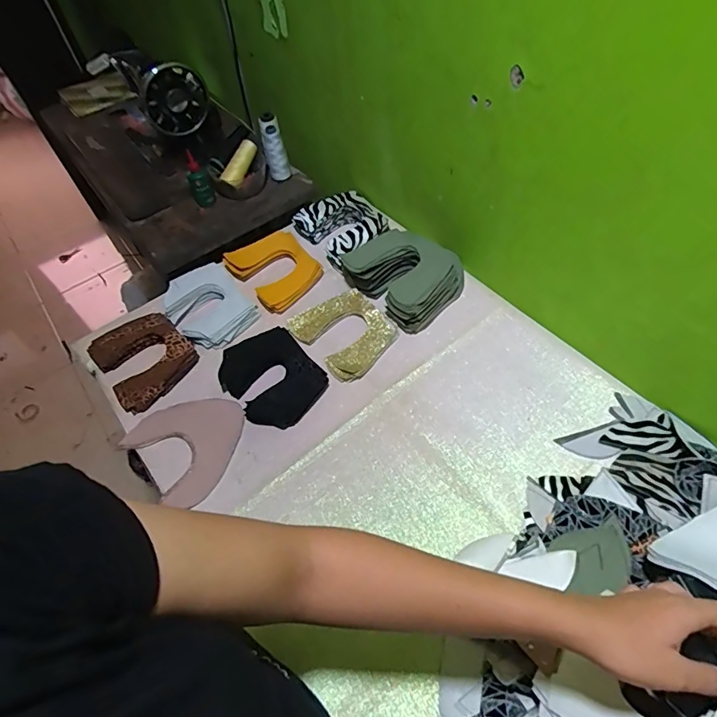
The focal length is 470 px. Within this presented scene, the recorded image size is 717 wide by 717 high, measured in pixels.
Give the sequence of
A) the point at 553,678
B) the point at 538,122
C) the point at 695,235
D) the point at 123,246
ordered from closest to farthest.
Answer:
the point at 553,678 → the point at 695,235 → the point at 538,122 → the point at 123,246

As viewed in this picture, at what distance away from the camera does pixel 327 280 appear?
2.832 feet

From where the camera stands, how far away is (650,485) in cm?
57.1

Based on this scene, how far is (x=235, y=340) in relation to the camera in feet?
2.580

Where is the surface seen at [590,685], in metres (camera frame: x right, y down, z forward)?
(0.209, 0.294, 0.432)

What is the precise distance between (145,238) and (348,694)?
93.6 cm

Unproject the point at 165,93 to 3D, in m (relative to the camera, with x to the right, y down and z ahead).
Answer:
(-0.399, -0.547, 0.966)

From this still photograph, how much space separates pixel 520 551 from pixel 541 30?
58.2 cm

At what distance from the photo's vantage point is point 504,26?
52.9cm

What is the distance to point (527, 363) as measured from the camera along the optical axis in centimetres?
72.1

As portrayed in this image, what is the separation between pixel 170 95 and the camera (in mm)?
978

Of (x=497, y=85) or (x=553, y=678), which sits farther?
(x=497, y=85)

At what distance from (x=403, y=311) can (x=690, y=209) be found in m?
0.371

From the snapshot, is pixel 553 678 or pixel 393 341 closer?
pixel 553 678

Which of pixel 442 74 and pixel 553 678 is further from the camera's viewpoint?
pixel 442 74

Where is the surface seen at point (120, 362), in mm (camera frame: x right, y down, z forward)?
(-399, 7, 793)

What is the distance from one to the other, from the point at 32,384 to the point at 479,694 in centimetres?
196.4

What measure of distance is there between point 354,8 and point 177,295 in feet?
1.824

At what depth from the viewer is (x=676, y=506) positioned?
55.5 centimetres

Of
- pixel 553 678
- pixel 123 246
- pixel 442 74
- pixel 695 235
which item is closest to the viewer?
pixel 553 678

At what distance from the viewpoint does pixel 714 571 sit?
1.427ft

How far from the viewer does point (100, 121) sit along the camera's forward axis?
1322mm

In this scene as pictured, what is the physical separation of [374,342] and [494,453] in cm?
25.1
